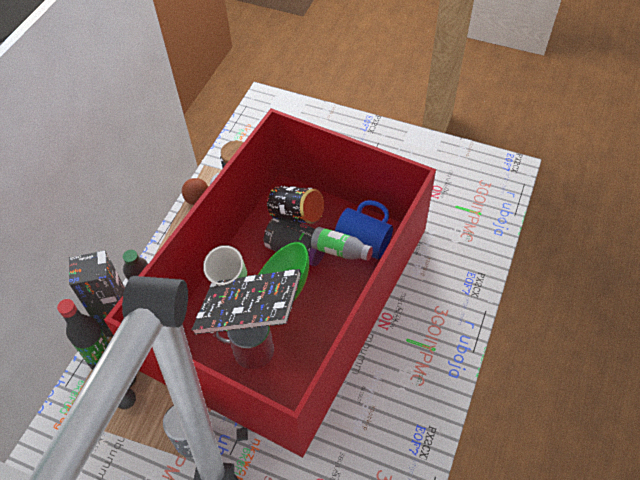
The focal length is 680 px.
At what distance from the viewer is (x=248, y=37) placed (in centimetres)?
324.3

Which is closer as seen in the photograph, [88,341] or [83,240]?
[88,341]

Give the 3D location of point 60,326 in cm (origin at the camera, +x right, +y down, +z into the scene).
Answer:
(-71.5, 23.8, 186.4)

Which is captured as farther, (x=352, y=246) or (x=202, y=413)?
(x=352, y=246)

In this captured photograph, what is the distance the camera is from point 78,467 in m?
0.70

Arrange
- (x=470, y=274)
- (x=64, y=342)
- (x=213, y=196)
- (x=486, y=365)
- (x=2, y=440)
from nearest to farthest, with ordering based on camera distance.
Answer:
(x=213, y=196)
(x=470, y=274)
(x=2, y=440)
(x=64, y=342)
(x=486, y=365)

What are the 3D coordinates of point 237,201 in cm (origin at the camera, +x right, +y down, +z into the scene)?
(-18.7, -8.7, 153.0)

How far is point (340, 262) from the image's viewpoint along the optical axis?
154.0 centimetres

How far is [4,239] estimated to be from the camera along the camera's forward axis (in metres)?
1.54

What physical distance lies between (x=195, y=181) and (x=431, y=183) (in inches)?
22.08

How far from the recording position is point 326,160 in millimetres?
1554

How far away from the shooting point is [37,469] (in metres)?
0.69

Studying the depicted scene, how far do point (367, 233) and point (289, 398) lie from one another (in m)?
0.39

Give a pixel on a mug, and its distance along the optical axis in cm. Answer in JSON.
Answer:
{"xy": [367, 228], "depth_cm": 149.2}

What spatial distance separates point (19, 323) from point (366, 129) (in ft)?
3.31

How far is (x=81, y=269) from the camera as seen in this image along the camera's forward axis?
1.28 meters

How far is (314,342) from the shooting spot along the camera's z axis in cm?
142.9

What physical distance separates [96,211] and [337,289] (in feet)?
2.52

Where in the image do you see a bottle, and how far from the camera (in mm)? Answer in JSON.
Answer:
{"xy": [83, 333], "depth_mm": 1283}
